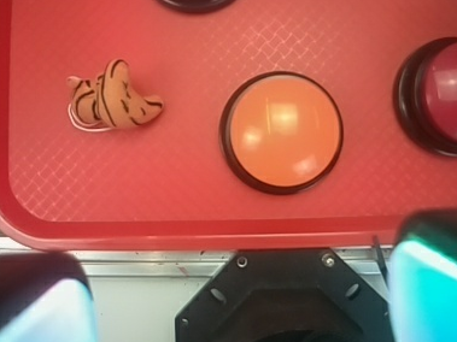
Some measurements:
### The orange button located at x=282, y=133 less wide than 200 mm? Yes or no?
Yes.

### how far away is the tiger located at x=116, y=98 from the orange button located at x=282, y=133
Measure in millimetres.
About 108 mm.

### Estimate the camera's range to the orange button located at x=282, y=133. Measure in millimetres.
About 258 mm.

